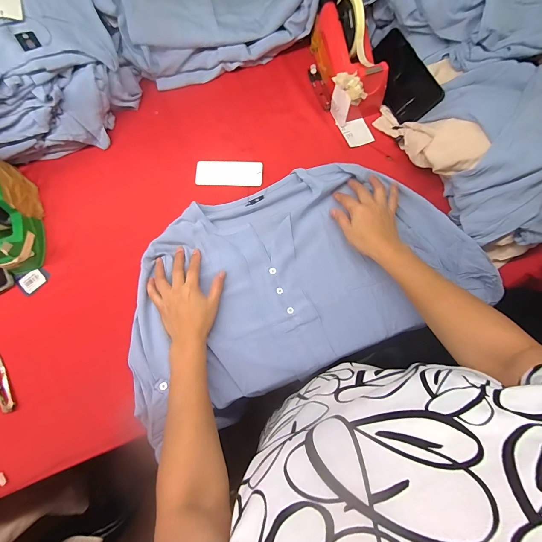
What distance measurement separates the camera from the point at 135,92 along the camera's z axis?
55.2 centimetres

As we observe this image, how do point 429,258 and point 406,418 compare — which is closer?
point 406,418

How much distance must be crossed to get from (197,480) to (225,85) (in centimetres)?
64.3

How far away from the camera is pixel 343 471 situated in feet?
0.710

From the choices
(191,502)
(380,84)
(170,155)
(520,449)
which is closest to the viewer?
(520,449)

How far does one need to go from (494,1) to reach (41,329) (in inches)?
35.09

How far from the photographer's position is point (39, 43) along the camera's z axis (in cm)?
43.3

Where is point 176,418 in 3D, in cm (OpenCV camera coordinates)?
(-11.5, 18.1, 35.9)

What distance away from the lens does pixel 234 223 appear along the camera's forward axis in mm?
510

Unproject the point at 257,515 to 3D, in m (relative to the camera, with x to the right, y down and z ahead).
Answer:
(-0.010, 0.178, 0.213)

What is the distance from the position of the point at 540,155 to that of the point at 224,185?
482 millimetres

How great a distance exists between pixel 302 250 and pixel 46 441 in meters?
0.489

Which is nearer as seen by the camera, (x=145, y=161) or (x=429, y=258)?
(x=429, y=258)

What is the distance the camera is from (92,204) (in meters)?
0.534

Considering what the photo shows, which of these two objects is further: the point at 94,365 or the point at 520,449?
the point at 94,365

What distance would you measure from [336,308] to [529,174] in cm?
33.4

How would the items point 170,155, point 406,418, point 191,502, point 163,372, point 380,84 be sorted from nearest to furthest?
point 406,418 → point 191,502 → point 163,372 → point 380,84 → point 170,155

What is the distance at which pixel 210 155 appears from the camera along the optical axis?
0.553 m

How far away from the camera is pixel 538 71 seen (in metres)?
0.474

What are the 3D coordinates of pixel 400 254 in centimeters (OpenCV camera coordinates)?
(19.1, -2.5, 43.2)

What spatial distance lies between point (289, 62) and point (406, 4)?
0.703 ft

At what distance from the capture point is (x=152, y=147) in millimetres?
558

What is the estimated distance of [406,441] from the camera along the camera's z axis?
224 mm
